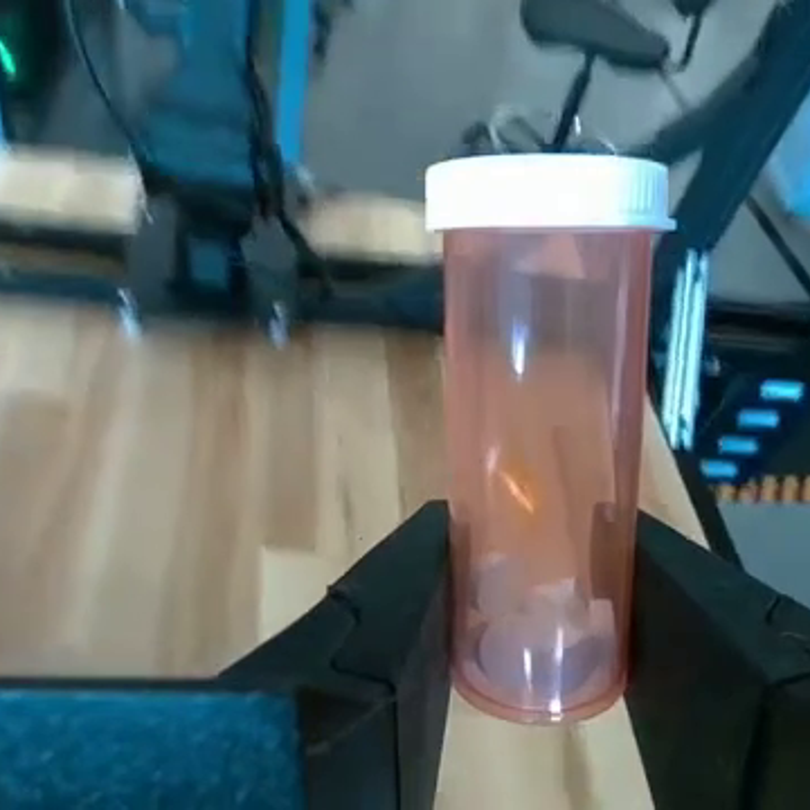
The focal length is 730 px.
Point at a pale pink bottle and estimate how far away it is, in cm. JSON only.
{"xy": [541, 439], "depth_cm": 8.4}
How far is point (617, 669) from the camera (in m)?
0.091
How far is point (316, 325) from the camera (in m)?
0.576
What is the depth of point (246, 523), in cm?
44.7
